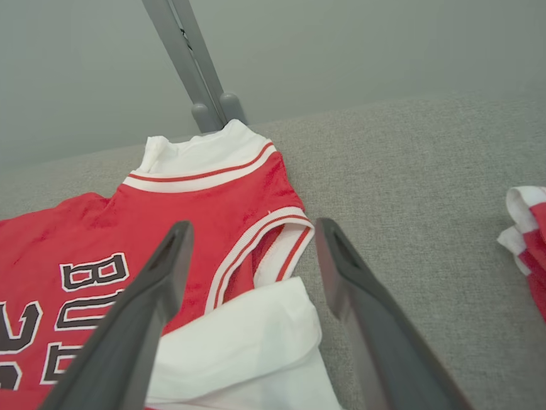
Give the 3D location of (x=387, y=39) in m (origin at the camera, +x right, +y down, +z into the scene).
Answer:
(0.195, -0.283, 0.545)

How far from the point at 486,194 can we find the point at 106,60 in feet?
2.141

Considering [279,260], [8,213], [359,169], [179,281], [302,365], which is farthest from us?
[8,213]

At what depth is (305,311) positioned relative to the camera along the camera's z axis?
15.9 cm

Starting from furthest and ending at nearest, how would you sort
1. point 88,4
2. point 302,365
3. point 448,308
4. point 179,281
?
point 88,4 > point 448,308 > point 302,365 > point 179,281

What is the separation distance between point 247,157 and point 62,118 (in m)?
0.652

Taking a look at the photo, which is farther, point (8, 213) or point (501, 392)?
point (8, 213)

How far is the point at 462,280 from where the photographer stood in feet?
0.604

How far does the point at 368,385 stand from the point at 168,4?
617 mm

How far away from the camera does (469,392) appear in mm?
151

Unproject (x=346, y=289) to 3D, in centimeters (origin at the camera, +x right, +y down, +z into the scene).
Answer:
(1.9, 2.2, 8.2)

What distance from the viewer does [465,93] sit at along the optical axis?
0.308 m

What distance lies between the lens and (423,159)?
25.1cm

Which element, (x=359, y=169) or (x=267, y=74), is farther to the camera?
(x=267, y=74)

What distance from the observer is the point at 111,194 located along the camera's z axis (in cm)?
30.6

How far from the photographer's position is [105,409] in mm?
52

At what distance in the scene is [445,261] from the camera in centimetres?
19.3

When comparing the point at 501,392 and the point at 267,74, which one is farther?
the point at 267,74

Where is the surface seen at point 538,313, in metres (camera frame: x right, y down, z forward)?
(0.135, 0.056, 0.167)

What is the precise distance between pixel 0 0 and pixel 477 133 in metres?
0.751

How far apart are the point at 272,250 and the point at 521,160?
7.41 inches

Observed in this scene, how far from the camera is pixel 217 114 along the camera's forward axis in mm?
683

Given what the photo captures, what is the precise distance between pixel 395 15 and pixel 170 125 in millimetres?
487
